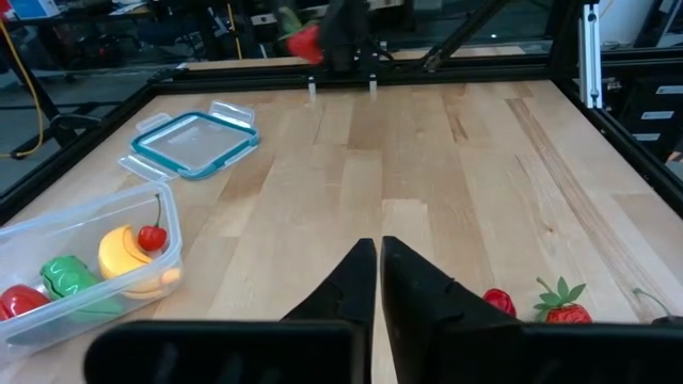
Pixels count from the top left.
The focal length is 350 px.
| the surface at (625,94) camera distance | 57.3 cm |
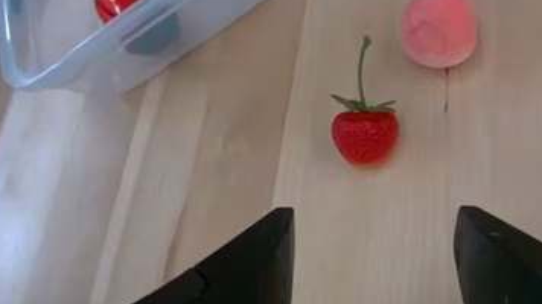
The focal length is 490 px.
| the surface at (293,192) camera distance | 21.6 cm |
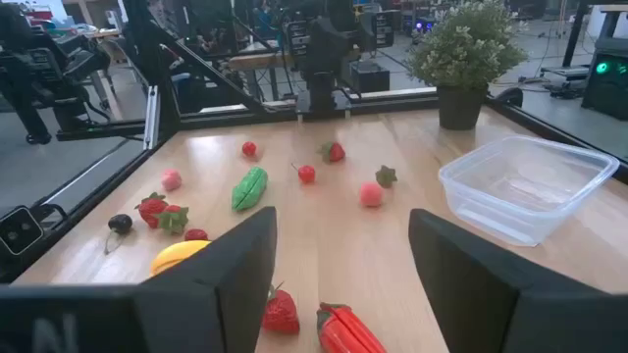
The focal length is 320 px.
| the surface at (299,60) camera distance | 53.9 cm |
